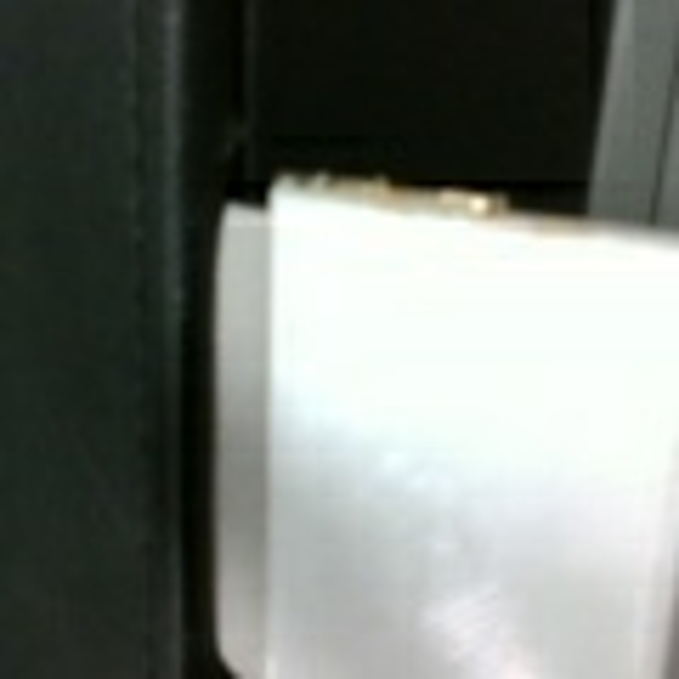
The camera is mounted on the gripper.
Q1. Tell me how far into the scene point x=59, y=104 sits, measured from the camera. (Unit: m)
A1. 0.081 m

Q2. Is the separation between point x=251, y=591 and the camera under 0.1 m?
A2. yes

Q3. depth check: point x=87, y=659 beyond point x=285, y=14?
A3. yes

Q4. From the camera, how far is point x=647, y=132 in m?
A4. 0.086 m

Q5. I want to know how far point x=59, y=568 is from point x=285, y=14. (Unit: m)
A5. 0.073 m

Q6. Range to point x=59, y=568 in m?
A6. 0.106 m

